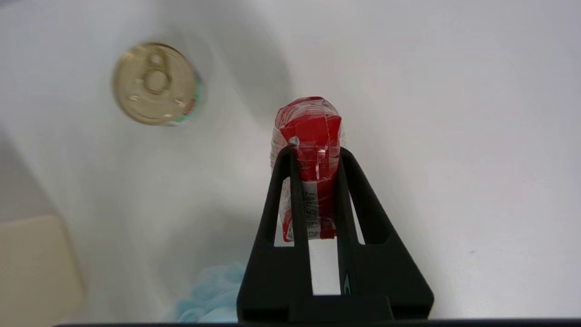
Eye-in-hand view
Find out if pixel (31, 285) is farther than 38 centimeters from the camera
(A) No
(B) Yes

A

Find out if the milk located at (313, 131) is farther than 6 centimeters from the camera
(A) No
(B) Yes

B

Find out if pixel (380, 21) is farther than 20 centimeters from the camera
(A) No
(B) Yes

B

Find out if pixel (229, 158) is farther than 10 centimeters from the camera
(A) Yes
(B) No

A

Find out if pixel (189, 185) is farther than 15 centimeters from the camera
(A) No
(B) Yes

B

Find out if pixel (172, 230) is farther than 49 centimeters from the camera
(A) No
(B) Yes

A

